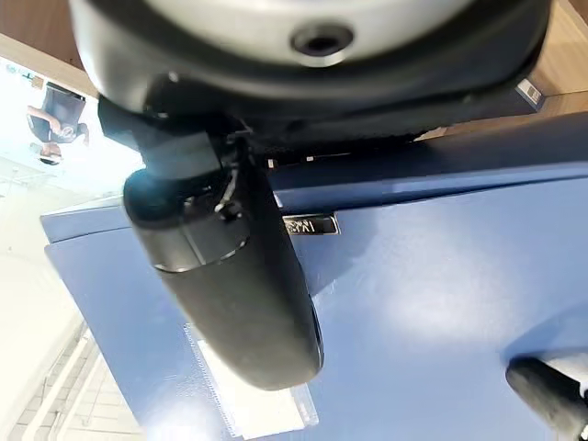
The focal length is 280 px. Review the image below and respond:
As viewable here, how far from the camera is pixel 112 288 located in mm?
119

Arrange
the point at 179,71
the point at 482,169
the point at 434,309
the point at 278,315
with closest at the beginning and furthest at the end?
the point at 179,71
the point at 278,315
the point at 482,169
the point at 434,309

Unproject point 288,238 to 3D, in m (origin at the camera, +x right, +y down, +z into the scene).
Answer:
(-0.001, 0.003, 0.077)

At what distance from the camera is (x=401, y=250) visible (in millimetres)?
107

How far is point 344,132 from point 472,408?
18.3 cm

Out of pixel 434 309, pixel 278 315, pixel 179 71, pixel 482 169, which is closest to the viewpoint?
pixel 179 71

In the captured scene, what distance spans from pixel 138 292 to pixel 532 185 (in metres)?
0.159

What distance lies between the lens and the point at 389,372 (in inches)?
5.70

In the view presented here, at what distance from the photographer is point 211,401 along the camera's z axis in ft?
0.493

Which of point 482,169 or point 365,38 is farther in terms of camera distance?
point 482,169

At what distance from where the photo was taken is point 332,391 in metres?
0.144

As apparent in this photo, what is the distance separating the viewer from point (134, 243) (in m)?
0.110

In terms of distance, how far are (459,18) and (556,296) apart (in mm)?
125

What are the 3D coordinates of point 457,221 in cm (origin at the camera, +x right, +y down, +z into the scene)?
(6.1, -0.3, 10.3)

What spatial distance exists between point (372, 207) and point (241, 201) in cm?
5.6

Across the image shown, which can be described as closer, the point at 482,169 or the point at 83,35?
the point at 83,35

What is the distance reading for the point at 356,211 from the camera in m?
0.101

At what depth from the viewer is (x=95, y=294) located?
120mm

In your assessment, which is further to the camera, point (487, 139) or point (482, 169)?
point (487, 139)

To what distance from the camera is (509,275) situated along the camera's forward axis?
0.113m

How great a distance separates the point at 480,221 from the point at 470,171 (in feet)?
0.065

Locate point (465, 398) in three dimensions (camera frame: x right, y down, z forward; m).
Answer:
(0.098, 0.096, 0.157)
